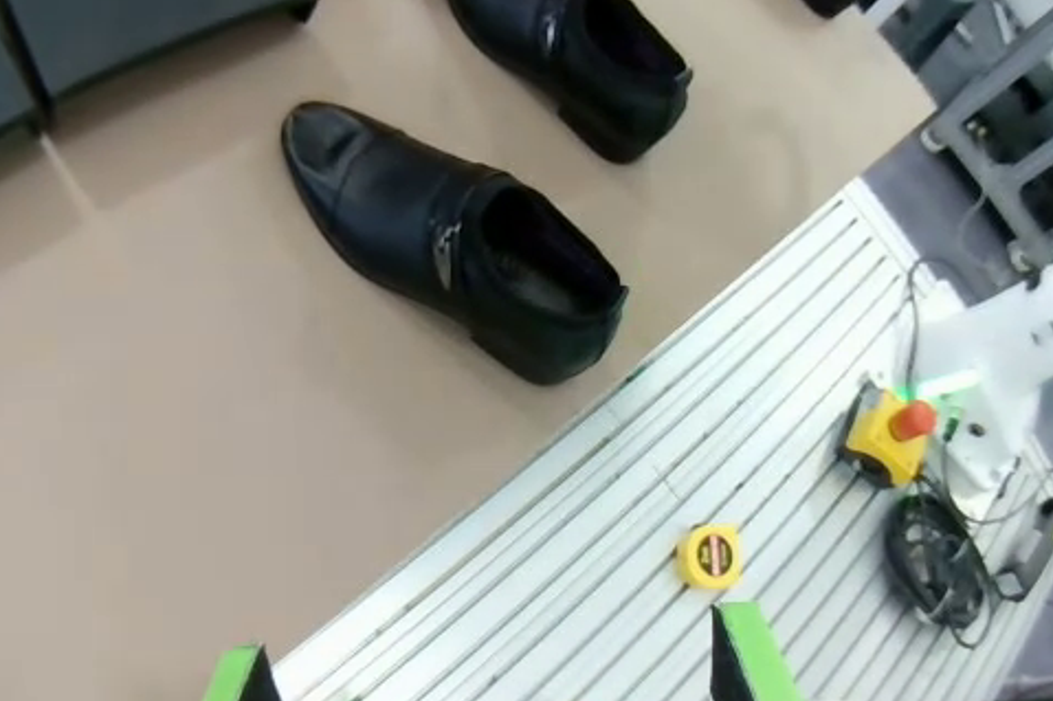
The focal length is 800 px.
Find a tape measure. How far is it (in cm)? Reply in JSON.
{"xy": [706, 557], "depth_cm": 70.5}
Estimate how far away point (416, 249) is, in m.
0.496
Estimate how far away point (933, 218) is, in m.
2.229
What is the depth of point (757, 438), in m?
0.779
